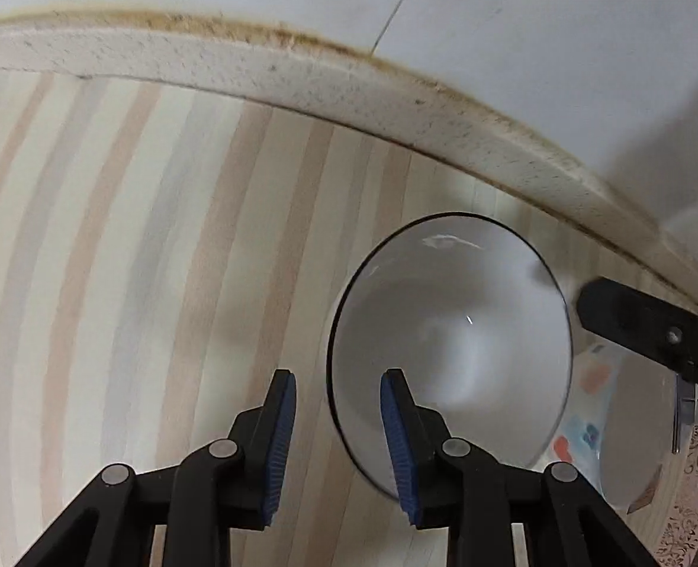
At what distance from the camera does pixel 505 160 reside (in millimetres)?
215

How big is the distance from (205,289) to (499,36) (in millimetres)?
189

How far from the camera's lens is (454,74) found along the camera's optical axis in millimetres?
171

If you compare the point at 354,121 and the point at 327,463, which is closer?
the point at 327,463

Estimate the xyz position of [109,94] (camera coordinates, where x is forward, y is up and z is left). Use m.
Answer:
(0.147, 0.105, 0.132)

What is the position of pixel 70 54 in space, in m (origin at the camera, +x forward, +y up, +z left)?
(0.138, 0.142, 0.170)

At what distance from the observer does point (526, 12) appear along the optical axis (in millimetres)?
116

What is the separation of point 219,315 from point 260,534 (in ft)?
0.378

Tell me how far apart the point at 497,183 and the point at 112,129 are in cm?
23.5

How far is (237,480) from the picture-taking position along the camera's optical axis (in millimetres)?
68

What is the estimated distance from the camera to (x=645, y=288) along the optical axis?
27.9 centimetres

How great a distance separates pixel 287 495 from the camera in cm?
15.6

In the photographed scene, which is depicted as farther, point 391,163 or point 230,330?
point 391,163

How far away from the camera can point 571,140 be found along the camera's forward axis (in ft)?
0.636

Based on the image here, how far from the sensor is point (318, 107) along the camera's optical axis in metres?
0.185

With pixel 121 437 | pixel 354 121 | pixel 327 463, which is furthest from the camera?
pixel 354 121

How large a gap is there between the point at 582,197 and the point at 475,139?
10.5 centimetres

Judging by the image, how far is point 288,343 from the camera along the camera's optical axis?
166mm

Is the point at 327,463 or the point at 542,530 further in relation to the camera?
the point at 327,463

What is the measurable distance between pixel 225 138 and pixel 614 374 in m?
0.342

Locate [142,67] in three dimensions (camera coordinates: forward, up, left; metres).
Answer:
(0.154, 0.124, 0.116)

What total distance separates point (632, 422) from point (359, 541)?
29.0 cm

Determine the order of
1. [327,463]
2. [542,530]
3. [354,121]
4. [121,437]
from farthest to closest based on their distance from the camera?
[354,121], [327,463], [121,437], [542,530]
